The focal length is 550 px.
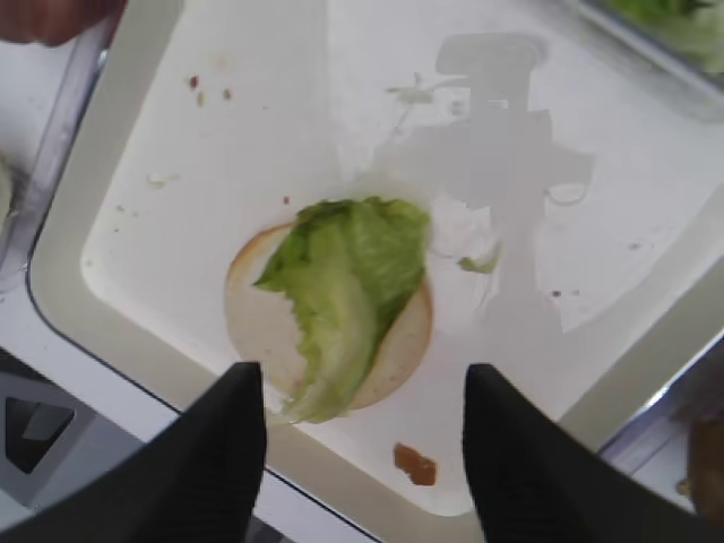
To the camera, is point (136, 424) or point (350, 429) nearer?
point (350, 429)

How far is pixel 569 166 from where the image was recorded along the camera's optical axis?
21.5 centimetres

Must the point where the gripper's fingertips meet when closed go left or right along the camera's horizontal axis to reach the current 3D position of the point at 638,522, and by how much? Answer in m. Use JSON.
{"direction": "right", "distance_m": 0.032}

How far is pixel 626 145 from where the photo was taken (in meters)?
0.208

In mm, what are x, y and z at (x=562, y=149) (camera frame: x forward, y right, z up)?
(214, 76, 40)

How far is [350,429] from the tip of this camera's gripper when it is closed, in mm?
168

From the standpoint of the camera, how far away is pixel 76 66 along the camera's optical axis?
236mm

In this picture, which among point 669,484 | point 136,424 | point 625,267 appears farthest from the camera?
point 136,424

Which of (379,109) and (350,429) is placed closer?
(379,109)

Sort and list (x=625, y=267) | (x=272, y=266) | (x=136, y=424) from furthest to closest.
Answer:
(x=136, y=424) → (x=625, y=267) → (x=272, y=266)

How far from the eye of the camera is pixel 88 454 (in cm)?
50.5

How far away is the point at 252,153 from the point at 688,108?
0.557ft

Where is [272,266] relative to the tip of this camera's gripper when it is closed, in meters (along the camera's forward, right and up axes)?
(0.082, -0.034, 0.029)

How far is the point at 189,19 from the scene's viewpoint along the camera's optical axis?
228 mm

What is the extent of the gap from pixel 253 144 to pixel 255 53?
37mm

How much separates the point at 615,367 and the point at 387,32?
16.7 cm

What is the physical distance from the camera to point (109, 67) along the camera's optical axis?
0.718 feet

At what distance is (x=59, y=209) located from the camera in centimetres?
24.7

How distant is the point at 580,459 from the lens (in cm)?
8.0

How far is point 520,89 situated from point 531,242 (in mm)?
61

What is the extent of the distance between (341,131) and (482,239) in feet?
0.243

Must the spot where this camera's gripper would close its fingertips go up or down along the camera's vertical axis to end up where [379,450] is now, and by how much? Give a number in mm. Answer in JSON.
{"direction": "down", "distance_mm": 65}

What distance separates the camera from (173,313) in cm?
27.7

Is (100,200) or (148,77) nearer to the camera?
(148,77)

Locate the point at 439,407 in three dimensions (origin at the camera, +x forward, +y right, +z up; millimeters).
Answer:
(262, 35, -73)

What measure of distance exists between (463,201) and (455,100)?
4.1 centimetres

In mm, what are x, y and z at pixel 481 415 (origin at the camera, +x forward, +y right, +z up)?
(103, 22, -30)
